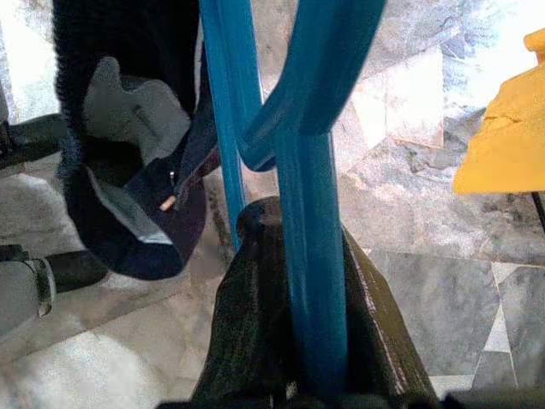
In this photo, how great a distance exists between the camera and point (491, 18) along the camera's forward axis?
1.080m

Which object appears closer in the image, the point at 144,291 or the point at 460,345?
the point at 144,291

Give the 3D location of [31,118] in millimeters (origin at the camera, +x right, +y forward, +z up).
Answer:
(-430, 613, 153)

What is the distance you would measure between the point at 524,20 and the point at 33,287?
4.908 feet

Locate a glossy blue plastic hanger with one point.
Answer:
[310, 212]

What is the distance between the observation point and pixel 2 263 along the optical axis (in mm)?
316

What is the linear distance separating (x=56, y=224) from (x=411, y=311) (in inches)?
31.06

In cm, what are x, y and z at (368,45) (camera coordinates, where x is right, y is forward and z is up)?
(1.5, 5.2, 2.4)

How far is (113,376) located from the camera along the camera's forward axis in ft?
2.034

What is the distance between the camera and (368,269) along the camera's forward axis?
0.072m

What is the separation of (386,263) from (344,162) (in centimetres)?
26.1

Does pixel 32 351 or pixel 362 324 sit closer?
pixel 362 324

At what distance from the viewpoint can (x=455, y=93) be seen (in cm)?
98.2

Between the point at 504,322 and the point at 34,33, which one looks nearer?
the point at 34,33

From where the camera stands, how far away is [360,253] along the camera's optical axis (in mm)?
76

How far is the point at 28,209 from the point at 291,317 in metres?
0.687

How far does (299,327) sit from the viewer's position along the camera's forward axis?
2.39 inches

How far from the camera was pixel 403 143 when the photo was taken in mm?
892
